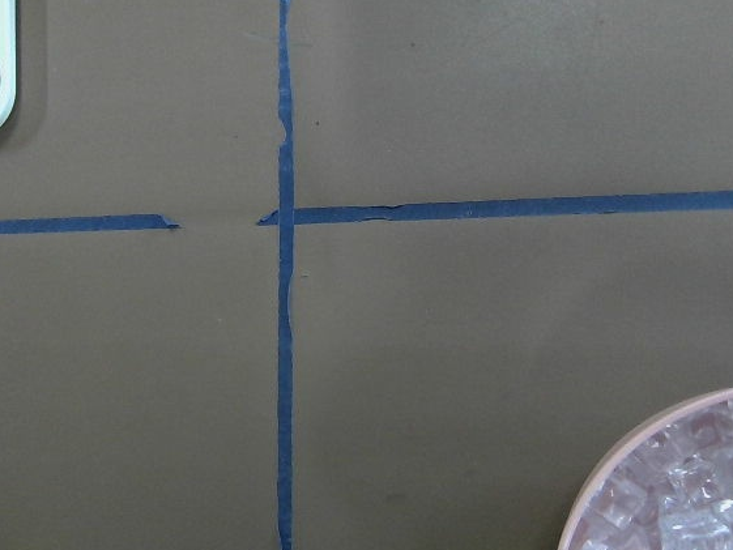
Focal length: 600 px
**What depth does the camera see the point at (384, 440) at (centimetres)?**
36.4cm

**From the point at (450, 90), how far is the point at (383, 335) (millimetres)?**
152mm

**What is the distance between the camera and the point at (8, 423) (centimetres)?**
42.1cm

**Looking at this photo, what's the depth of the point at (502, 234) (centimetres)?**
35.3cm

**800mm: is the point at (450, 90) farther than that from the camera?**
no

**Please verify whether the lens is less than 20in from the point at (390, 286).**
yes

